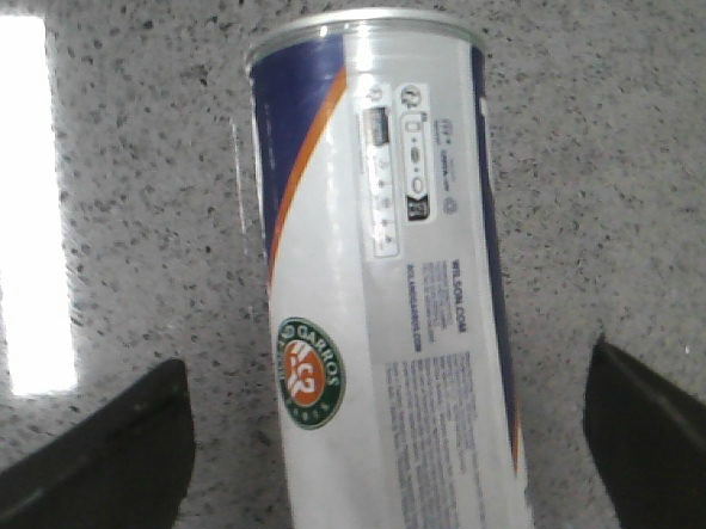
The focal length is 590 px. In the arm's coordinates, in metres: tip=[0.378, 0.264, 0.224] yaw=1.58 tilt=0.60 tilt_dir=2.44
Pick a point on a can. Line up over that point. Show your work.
Can: pixel (401, 440)
Where the gripper would land: (338, 373)
Offset right in the picture ≈ 0.016 m
Offset up in the picture ≈ -0.017 m
Picture right, in the arm's axes = (cos(yaw), sin(yaw)) = (cos(1.58), sin(1.58)) = (-0.009, 1.000)
Picture up, in the arm's axes = (-sin(yaw), cos(yaw)) = (-1.000, -0.009)
Move = offset right × picture right + offset up × picture up = 0.016 × (-0.009, 1.000) + (-0.017) × (-1.000, -0.009) = (0.017, 0.016) m
New position = tip + move = (0.378, 0.264) + (0.017, 0.016) = (0.395, 0.280) m
Length of the move = √(0.017² + 0.016²) = 0.023 m
Lined up to begin with (within 0.02 m)? 0.023 ≥ 0.02, so no
